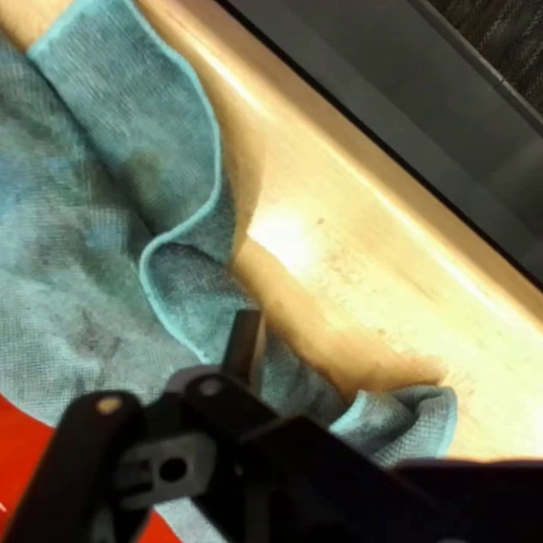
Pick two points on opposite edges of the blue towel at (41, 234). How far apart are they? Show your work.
Actual size ≈ 17.7 cm
Opposite edges: (41, 38), (41, 419)
Size in pixels = 419 − 38 = 381 px
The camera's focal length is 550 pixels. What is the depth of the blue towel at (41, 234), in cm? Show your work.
Depth = focal length × actual size ÷ size in pixels = 550 × 17.7 ÷ 381 = 25.6 cm
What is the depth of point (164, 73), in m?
0.208
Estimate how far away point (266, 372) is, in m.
0.234
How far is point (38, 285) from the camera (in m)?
0.251
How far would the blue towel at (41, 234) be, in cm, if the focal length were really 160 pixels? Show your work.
Depth = focal length × actual size ÷ size in pixels = 160 × 17.7 ÷ 381 = 7.4 cm
